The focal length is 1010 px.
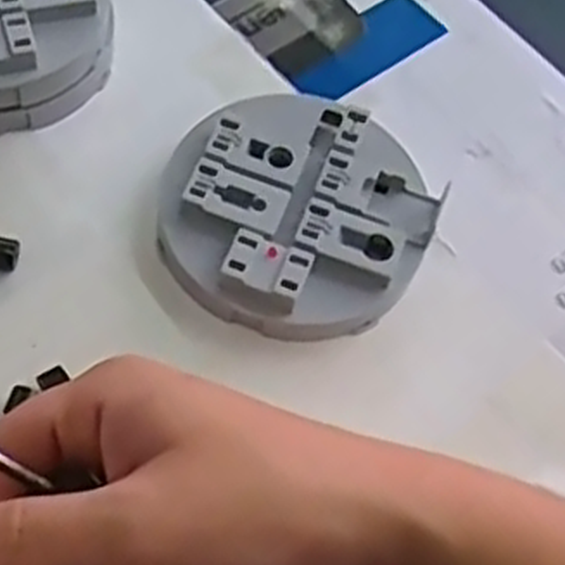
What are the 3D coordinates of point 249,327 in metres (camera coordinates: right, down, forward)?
(-0.012, 0.017, 0.370)

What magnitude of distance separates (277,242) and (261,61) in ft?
0.348

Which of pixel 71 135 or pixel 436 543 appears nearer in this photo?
pixel 436 543

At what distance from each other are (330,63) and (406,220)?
97 mm

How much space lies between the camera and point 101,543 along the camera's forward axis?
25.2 centimetres

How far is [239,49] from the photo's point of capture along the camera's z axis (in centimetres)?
44.2

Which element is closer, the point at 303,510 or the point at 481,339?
the point at 303,510

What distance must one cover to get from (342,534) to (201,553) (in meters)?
0.037

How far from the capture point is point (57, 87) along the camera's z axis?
1.290ft

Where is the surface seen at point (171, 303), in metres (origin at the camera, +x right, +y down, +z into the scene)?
(-0.042, 0.008, 0.376)

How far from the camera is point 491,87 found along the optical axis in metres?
0.444

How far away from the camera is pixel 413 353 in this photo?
0.381m

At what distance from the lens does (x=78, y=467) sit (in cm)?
28.6

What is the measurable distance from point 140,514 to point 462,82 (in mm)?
263

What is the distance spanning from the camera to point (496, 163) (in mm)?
429

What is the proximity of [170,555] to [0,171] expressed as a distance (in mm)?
201

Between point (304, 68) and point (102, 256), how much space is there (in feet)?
0.433

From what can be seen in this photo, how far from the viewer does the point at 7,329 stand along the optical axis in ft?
1.188

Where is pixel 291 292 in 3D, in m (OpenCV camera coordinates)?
(0.003, 0.004, 0.360)

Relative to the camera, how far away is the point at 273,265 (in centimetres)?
36.4

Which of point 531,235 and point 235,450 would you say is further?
point 531,235
